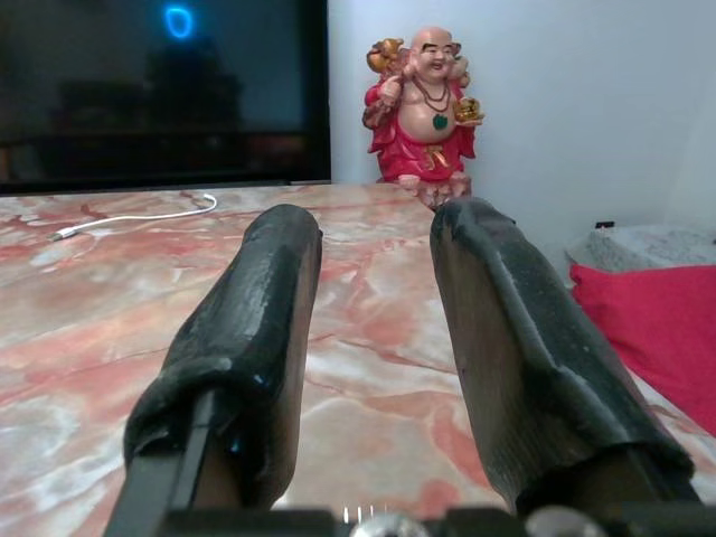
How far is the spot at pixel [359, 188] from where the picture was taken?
79.9 cm, roughly.

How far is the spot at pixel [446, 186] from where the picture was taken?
119.6 cm, roughly.

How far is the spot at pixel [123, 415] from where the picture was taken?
27.3 cm, roughly.

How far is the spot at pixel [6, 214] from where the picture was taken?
63.6 cm, roughly.

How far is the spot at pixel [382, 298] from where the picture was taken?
41.5 cm, roughly.

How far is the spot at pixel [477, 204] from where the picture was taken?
9.0 cm, roughly.

